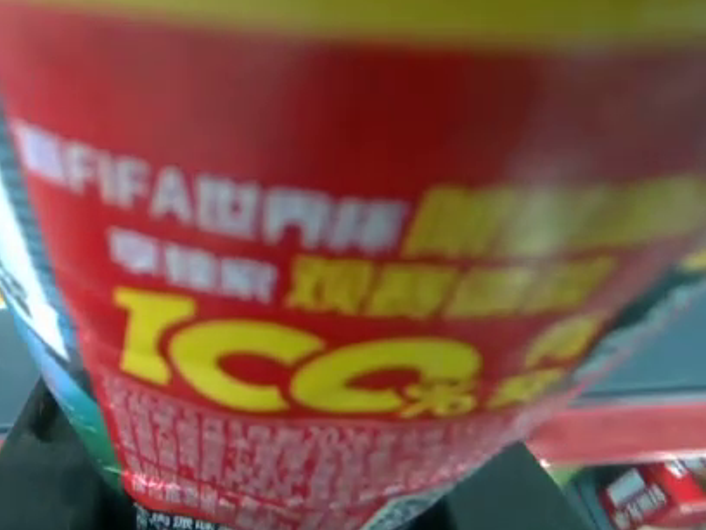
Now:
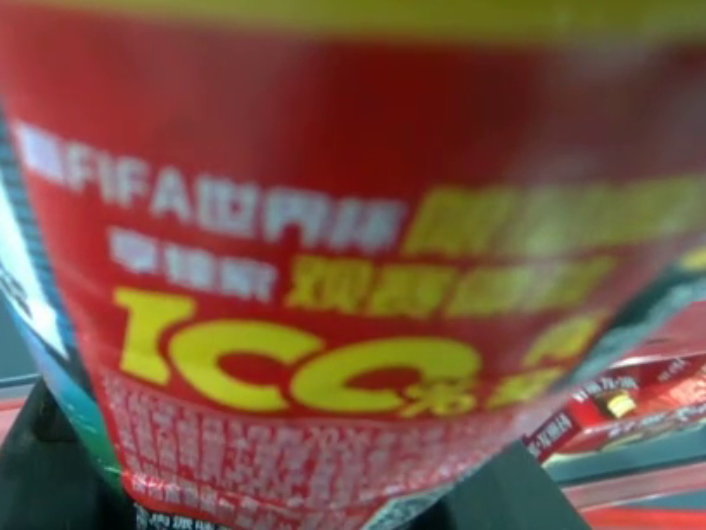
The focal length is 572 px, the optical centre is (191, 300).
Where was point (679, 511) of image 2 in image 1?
out of view
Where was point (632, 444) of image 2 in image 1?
out of view
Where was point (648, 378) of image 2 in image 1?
out of view
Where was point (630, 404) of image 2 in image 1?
out of view
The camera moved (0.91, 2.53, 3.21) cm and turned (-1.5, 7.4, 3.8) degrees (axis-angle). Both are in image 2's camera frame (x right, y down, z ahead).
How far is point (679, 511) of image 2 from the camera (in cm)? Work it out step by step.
Match in image 1: out of view, so can't triangulate
Depth ≈ 96.8 cm
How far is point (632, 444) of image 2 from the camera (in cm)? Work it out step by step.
Match in image 1: out of view, so can't triangulate
Depth ≈ 70.9 cm
